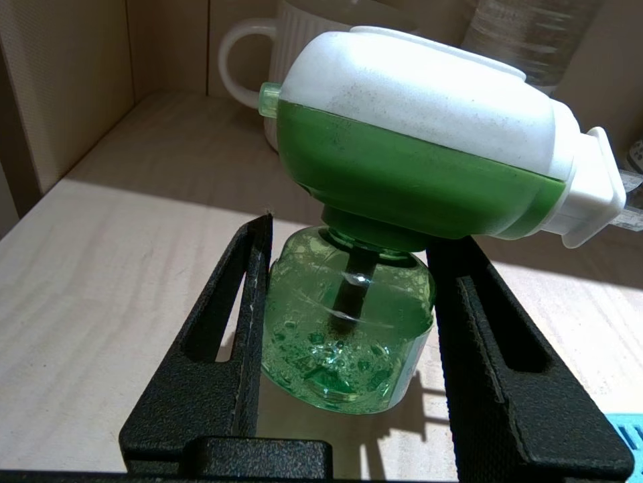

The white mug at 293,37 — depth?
About 10 inches.

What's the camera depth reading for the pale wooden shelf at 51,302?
About 7 inches.

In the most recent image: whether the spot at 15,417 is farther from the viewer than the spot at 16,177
No.

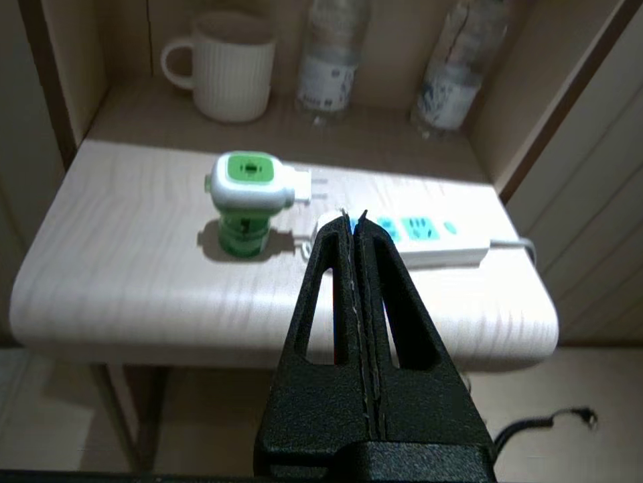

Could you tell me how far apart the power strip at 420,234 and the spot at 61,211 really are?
About 12 inches.

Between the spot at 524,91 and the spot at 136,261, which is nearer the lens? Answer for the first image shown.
The spot at 524,91.

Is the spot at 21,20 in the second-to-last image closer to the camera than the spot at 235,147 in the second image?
Yes.

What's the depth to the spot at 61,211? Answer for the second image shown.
About 15 inches.

